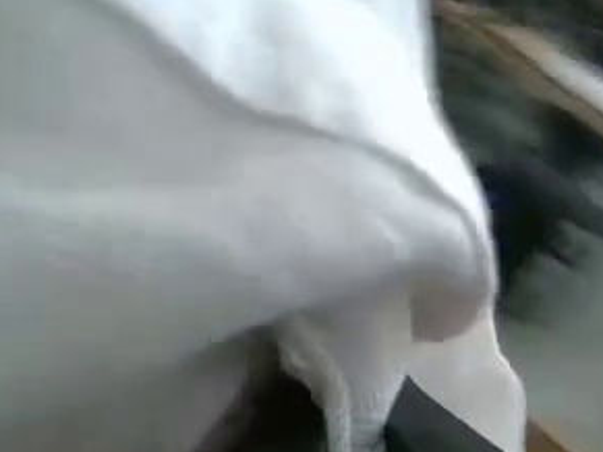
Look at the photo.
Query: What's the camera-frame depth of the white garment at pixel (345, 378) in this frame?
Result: Approx. 9.6 centimetres
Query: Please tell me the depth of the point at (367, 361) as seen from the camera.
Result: Approx. 10.2 centimetres
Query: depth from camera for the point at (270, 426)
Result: Approx. 8.0 centimetres
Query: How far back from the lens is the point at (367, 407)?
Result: Approx. 8.7 centimetres
